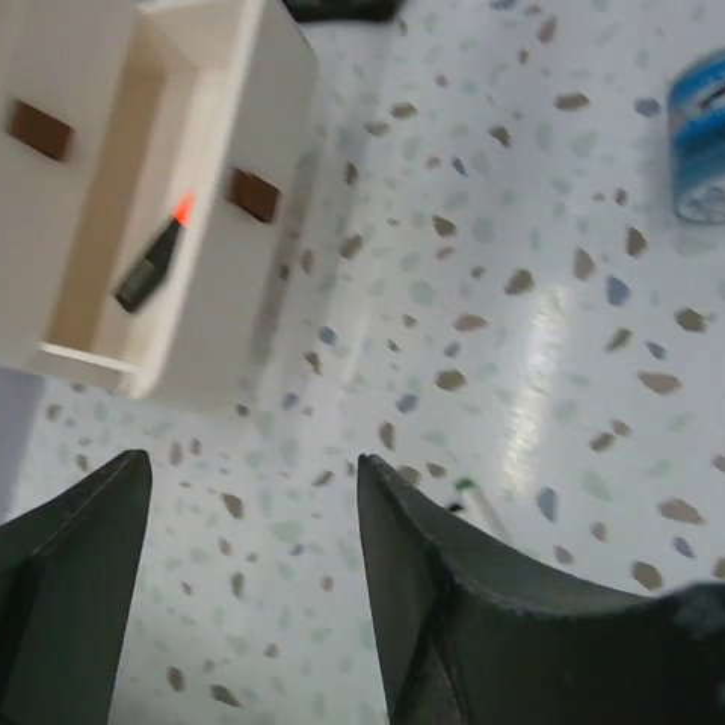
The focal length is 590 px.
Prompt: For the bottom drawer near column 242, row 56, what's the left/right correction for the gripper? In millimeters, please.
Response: Left by 14 mm.

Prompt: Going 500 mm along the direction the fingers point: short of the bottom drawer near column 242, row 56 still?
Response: No.

